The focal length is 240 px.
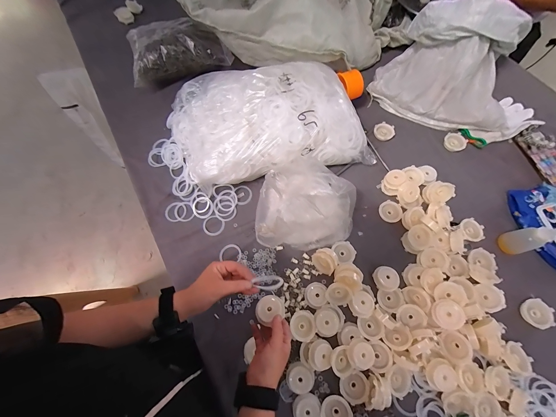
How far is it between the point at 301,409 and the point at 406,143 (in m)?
0.675

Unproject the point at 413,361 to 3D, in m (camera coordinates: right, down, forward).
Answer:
(0.250, 0.282, 0.440)

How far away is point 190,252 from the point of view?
0.591 metres

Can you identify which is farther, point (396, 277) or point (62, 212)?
point (62, 212)

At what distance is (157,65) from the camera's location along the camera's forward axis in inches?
27.79

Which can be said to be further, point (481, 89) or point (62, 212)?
point (62, 212)

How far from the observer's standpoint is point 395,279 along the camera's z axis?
1.707ft

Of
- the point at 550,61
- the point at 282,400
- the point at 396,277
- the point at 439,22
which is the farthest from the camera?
the point at 550,61

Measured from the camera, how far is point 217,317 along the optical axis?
532mm

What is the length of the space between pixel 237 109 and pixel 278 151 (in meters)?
0.134

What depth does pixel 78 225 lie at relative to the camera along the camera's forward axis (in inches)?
57.49

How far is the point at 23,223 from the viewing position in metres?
1.560

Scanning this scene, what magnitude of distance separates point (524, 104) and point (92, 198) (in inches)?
82.65

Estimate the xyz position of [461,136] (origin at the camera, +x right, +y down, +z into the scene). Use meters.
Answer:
(0.501, -0.195, 0.652)

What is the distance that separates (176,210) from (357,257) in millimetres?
466

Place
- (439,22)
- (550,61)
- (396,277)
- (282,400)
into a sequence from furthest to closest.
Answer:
(550,61)
(439,22)
(396,277)
(282,400)

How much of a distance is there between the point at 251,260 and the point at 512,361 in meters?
0.542

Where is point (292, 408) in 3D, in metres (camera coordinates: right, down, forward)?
(0.028, 0.376, 0.450)

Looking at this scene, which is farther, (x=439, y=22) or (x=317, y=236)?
(x=439, y=22)

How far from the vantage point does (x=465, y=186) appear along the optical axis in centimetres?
61.7

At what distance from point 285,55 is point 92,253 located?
1462mm

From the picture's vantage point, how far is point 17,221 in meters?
1.566

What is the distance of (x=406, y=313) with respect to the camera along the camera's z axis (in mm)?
503
